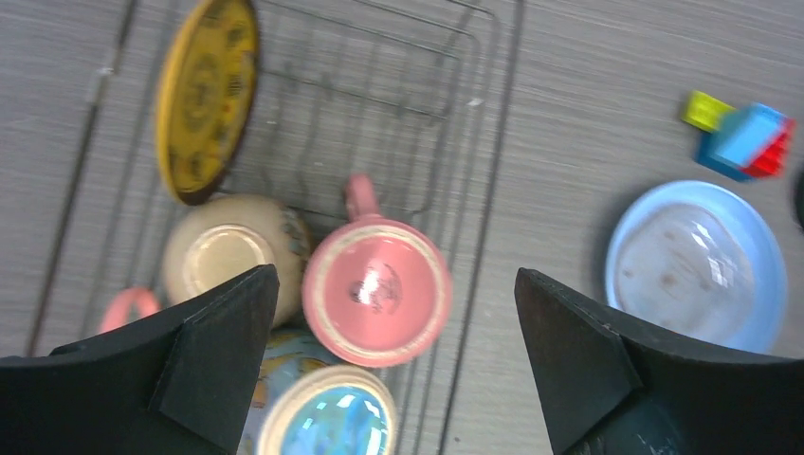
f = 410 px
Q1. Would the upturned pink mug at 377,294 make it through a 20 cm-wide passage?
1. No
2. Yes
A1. 2

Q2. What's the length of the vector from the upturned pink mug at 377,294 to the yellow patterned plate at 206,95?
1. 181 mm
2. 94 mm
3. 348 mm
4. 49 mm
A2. 1

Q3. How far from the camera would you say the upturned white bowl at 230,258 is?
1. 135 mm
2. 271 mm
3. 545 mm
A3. 2

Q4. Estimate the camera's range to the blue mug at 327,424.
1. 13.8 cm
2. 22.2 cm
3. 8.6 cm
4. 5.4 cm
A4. 2

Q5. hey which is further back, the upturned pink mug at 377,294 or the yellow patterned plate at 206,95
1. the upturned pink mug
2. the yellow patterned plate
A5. 2

